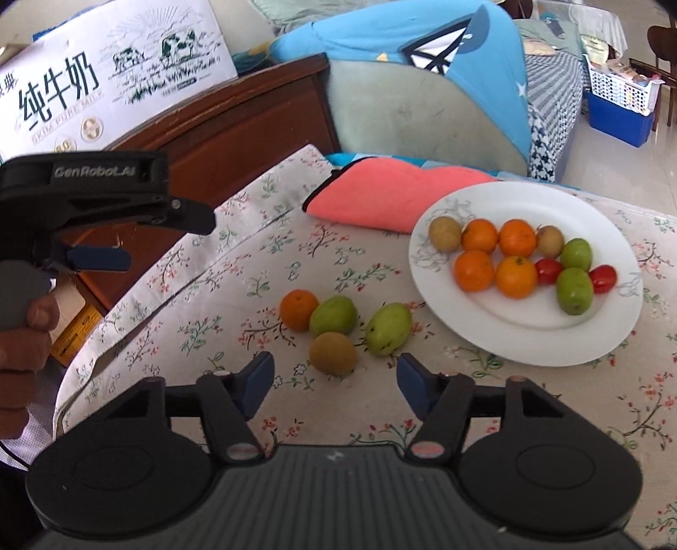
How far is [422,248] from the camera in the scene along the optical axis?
246 millimetres

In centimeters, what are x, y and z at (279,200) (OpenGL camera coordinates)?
(-7.1, 11.0, -39.7)

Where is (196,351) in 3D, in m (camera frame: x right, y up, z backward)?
(-0.120, -0.059, -0.254)

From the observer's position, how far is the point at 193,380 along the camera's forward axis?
0.233 m

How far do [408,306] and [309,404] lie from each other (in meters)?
0.100

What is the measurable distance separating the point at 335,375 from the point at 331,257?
0.420ft

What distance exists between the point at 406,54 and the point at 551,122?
39.9cm

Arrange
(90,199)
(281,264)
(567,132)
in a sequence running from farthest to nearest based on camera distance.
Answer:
(567,132)
(281,264)
(90,199)

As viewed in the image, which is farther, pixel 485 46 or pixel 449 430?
pixel 485 46

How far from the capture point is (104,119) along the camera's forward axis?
271 mm

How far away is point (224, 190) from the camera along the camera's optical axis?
38.8cm

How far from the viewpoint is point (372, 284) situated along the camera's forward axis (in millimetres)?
256

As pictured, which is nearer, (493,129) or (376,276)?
(376,276)

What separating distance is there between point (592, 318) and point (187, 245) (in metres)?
0.403

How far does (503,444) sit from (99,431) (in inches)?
3.52

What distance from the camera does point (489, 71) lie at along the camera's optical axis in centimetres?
27.5

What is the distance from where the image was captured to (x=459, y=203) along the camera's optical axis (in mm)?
274

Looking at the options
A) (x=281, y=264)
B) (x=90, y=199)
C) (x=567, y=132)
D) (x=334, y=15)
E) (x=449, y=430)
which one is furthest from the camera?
(x=567, y=132)

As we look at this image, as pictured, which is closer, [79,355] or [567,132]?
[79,355]

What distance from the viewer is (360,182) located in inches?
12.97

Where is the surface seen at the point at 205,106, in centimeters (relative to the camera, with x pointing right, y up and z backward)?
(-15.3, 21.3, -31.2)

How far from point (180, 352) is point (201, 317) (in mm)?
42

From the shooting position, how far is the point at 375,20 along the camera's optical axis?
12.33 inches
